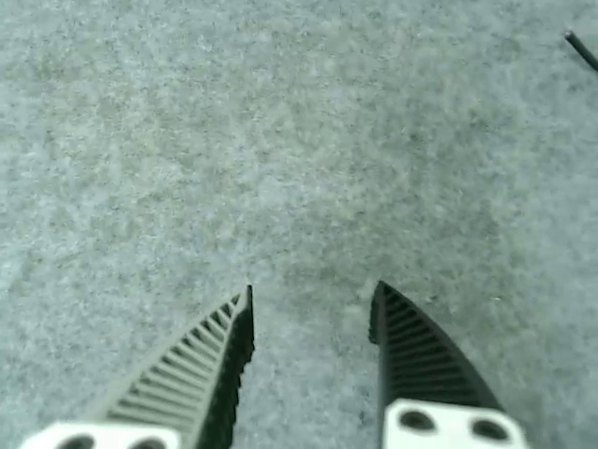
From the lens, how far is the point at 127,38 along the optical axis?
8.26 inches

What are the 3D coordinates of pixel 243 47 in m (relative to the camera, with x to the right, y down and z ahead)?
(-0.027, -0.087, 0.208)

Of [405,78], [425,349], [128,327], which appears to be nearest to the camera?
[425,349]

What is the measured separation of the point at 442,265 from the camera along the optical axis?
182mm

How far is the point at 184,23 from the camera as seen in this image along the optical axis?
0.21m

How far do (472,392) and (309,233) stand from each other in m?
0.11

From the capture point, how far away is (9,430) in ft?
0.56

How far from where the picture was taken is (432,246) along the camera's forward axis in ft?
0.60

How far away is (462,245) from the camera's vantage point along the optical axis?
183 millimetres

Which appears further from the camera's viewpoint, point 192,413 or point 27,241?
point 27,241

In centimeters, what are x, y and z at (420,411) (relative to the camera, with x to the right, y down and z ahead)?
(2.2, 3.3, 7.5)

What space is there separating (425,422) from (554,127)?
0.17 m

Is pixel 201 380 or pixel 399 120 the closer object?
pixel 201 380

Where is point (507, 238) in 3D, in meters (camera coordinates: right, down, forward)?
(0.091, 0.006, 0.184)

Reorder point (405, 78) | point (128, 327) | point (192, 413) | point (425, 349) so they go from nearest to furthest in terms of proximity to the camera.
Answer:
point (192, 413) → point (425, 349) → point (128, 327) → point (405, 78)

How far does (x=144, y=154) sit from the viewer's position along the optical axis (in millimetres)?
196

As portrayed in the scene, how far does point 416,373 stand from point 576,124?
0.544ft

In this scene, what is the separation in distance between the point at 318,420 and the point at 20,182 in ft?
0.55

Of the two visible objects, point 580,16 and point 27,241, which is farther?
point 580,16

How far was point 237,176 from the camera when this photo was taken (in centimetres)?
19.3

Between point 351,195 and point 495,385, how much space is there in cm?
9.7

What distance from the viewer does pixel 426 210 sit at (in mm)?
187

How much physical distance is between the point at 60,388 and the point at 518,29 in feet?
0.87
